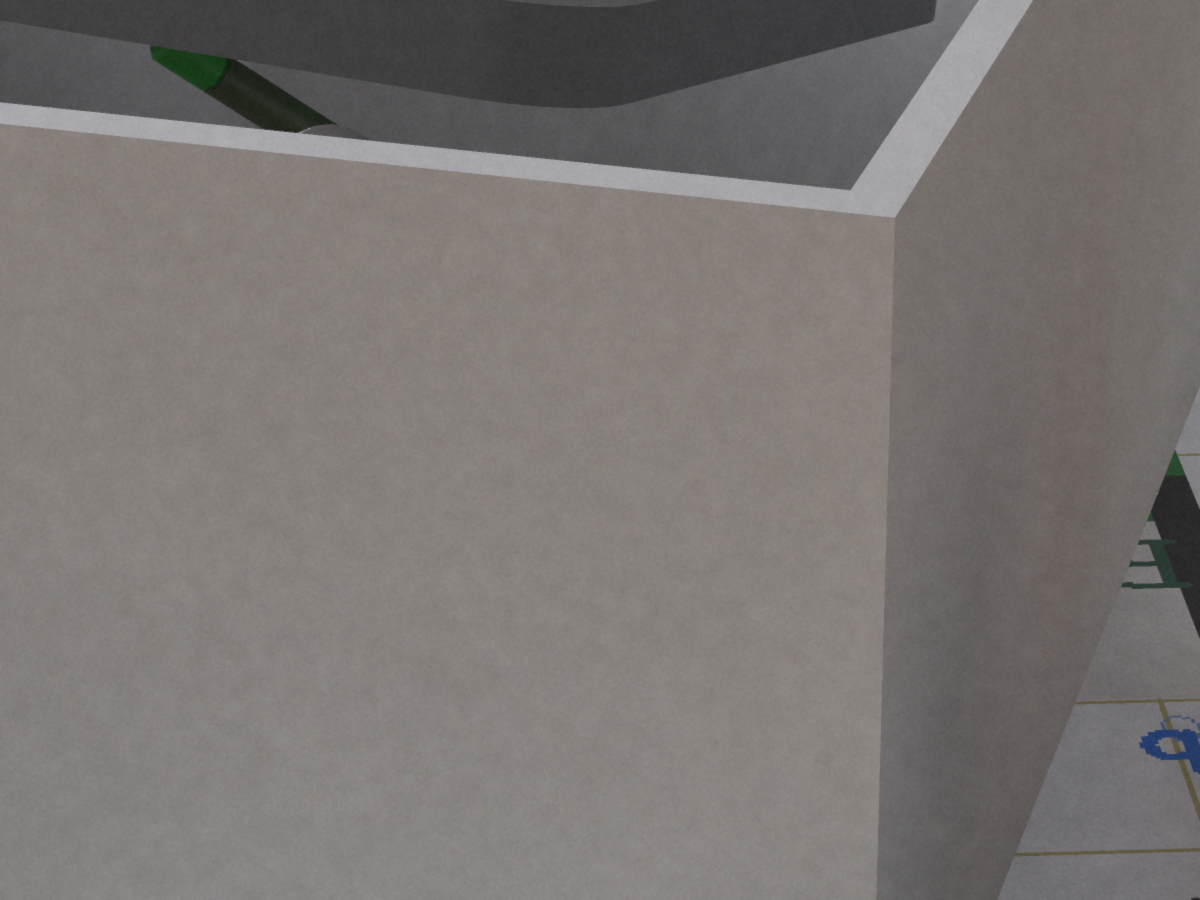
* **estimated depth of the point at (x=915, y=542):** 55 cm
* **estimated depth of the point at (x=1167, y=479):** 82 cm
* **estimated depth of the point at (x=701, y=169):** 93 cm
